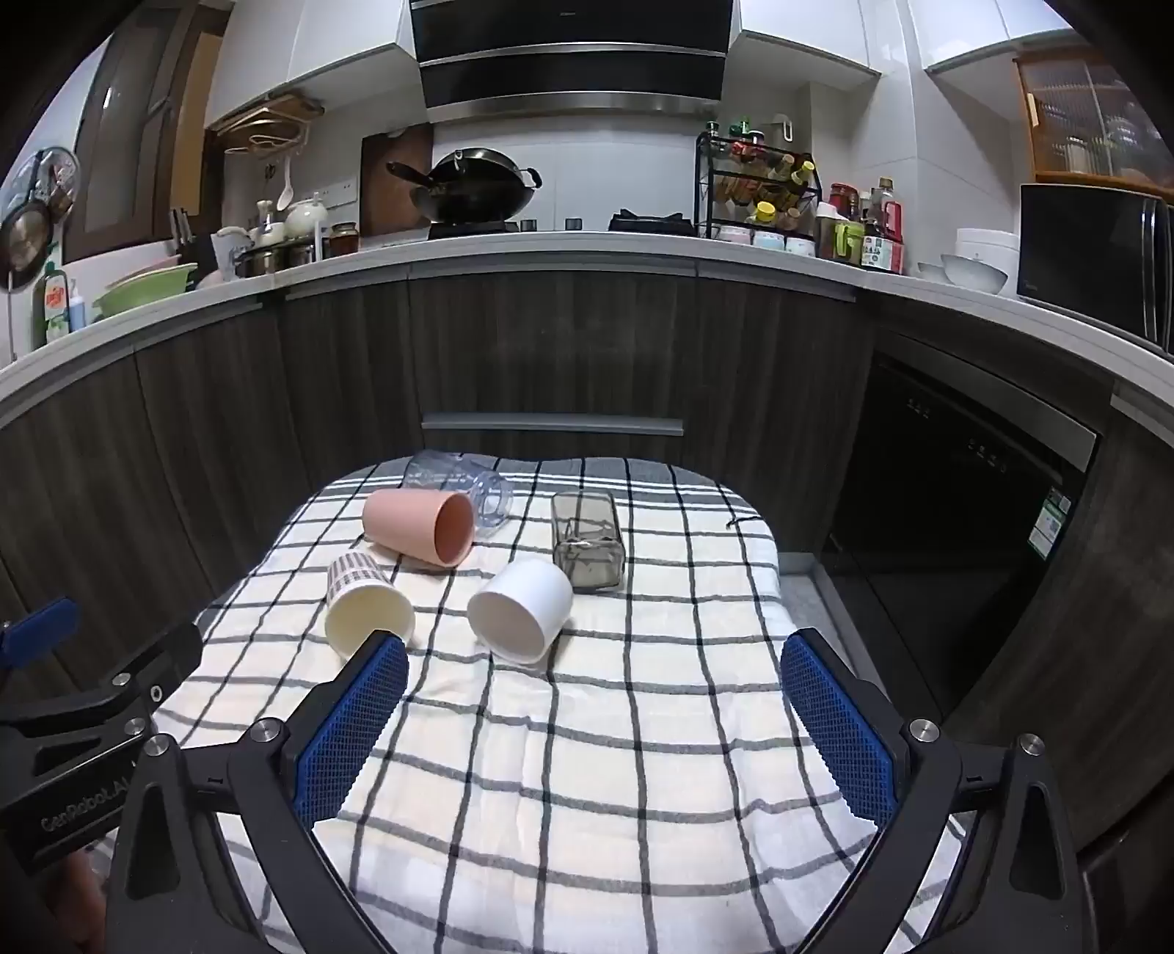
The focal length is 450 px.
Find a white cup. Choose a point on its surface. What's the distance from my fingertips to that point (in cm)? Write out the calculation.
Where the fingertips would meet: at (598, 629), depth ~ 12.9 cm
White cup: at (519, 610), depth ~ 30.8 cm
Ahead = object depth - fingertip depth = 30.8 - 12.9 = 17.9 cm
Right of the fingertips ~ -5.3 cm
Down from the fingertips ~ 3.8 cm
Distance = sqrt(ahead**2 + right**2 + down**2) = sqrt(17.9**2 + (-5.3)**2 + 3.8**2) = 19.1 cm
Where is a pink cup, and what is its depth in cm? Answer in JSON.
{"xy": [425, 525], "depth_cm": 40.3}
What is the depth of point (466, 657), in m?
0.337
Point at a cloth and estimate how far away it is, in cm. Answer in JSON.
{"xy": [633, 793], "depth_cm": 24.1}
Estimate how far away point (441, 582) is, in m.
0.417
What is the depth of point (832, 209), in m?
0.906
